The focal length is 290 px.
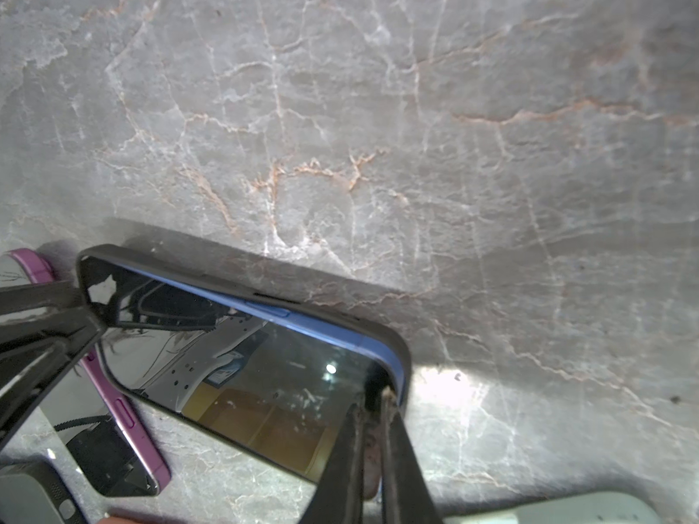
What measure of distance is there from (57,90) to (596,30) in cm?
19.3

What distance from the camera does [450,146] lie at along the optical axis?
83 mm

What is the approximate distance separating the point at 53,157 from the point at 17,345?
0.253 feet

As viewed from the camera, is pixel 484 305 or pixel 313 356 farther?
pixel 313 356

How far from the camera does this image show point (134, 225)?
138 mm

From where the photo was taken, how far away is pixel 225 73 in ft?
0.334

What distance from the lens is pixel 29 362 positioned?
13.0cm

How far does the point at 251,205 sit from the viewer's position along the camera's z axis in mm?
113

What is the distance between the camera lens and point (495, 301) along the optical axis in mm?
91

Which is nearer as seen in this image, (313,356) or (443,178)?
(443,178)

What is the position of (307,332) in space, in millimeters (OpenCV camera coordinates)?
(-13, 21, 99)

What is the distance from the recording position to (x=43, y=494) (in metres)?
0.235

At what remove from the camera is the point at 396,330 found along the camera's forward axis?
0.350 feet

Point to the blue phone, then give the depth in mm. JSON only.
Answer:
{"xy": [258, 377], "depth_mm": 127}

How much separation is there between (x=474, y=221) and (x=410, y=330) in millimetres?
42

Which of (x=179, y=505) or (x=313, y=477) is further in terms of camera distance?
(x=179, y=505)

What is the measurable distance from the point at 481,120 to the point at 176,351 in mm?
148

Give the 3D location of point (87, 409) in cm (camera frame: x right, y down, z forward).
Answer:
(-14.8, 7.8, 18.3)
